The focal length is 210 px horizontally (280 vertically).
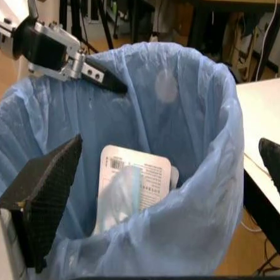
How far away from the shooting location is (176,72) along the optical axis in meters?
0.256

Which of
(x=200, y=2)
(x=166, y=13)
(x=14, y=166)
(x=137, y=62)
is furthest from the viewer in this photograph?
(x=166, y=13)

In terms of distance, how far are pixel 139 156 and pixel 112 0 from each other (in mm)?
2735

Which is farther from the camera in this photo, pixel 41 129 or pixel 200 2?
pixel 200 2

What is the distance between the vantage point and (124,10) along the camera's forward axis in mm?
2077

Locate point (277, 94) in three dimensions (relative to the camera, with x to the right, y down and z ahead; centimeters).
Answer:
(25.7, -6.3, 36.7)

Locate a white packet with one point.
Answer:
(136, 182)

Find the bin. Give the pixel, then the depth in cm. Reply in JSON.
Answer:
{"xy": [112, 122], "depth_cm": 29.2}

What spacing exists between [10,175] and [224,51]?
7.309 feet

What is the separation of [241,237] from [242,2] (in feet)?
3.302

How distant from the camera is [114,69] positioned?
27.1 cm

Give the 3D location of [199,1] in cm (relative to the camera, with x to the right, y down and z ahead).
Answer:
(32.7, -56.9, 110.2)

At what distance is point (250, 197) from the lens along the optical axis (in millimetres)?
253

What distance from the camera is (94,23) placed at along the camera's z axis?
266.4 centimetres

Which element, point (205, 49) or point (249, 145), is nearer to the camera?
point (249, 145)

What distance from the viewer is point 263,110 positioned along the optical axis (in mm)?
328

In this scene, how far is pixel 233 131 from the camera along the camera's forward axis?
0.522 ft

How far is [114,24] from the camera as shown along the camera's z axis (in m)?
2.612

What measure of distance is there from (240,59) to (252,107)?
2.116 m
